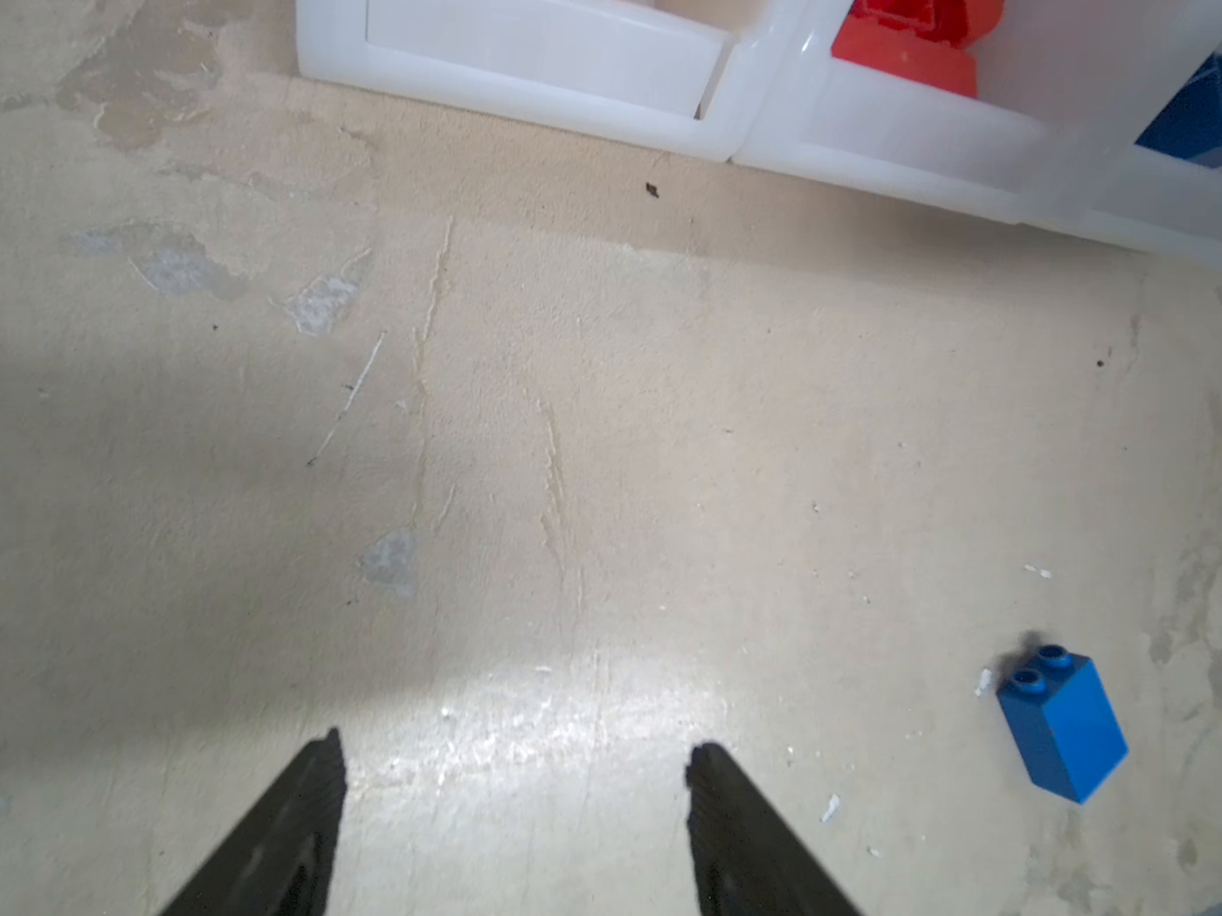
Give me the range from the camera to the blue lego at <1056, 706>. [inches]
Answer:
8.2
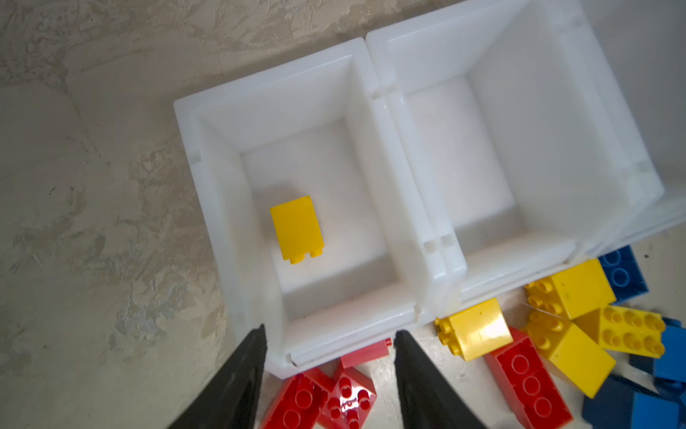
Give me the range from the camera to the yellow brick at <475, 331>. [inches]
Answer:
6.9
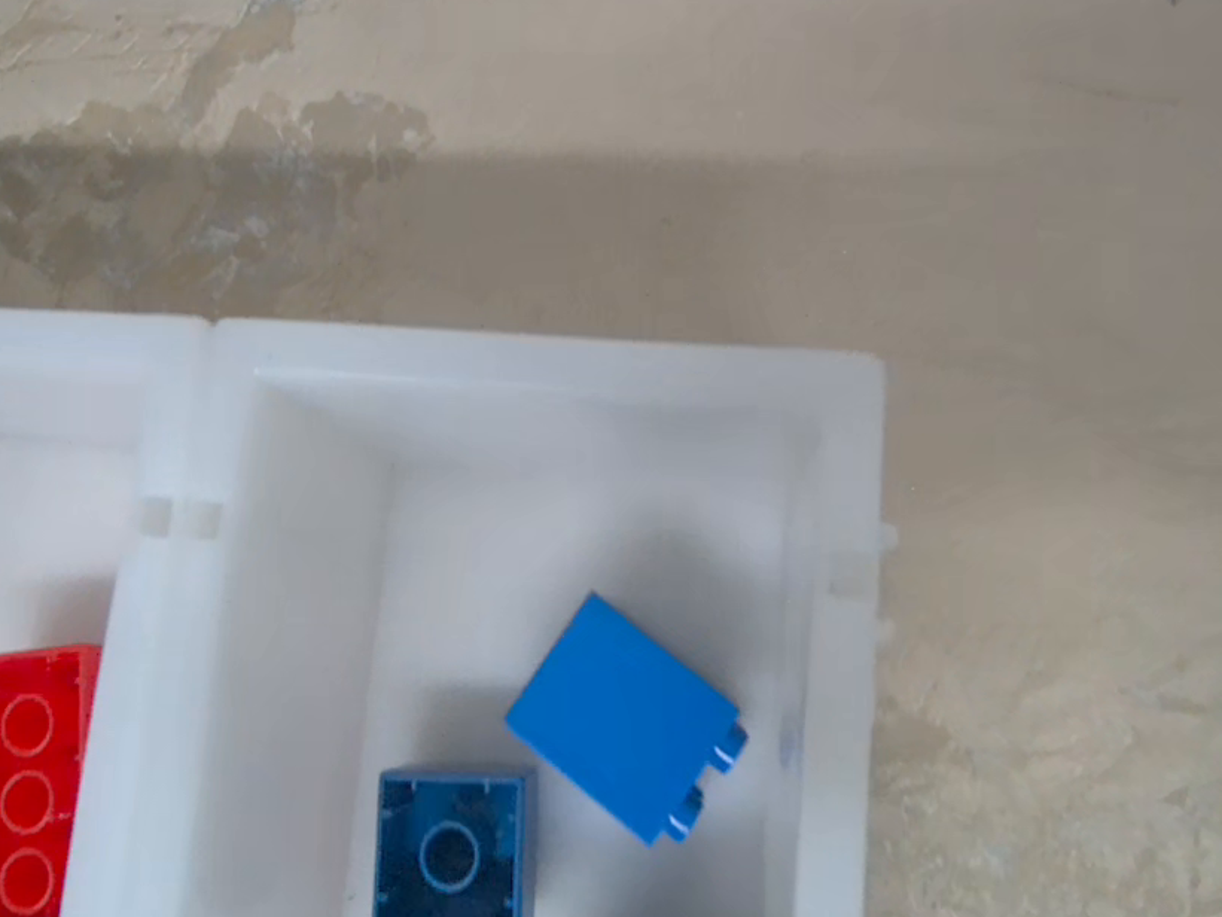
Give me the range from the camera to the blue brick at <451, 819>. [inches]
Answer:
8.7
